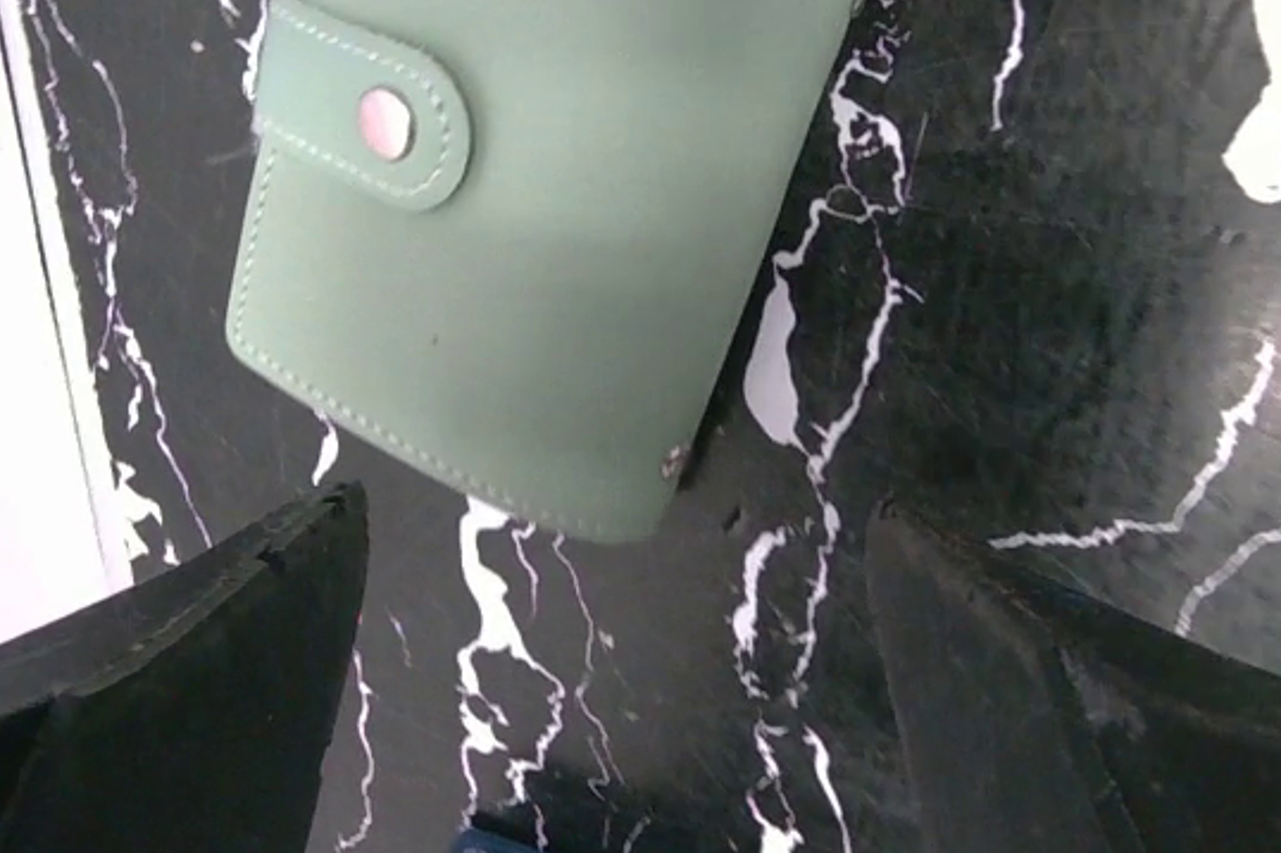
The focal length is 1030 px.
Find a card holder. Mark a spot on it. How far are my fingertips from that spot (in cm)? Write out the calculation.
Where the fingertips would meet: pixel (612, 509), depth ≈ 14.9 cm
Card holder: pixel (560, 13), depth ≈ 12.8 cm
Forward = object depth - fingertip depth = 12.8 - 14.9 = -2.1 cm
Right of the fingertips ≈ -0.6 cm
Down from the fingertips ≈ -6.4 cm
Total distance = sqrt(forward^2 + right^2 + down^2) = sqrt((-2.1)^2 + (-0.6)^2 + (-6.4)^2) = 6.8 cm
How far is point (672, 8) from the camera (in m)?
0.127
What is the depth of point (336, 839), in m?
0.251
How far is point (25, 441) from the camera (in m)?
0.235
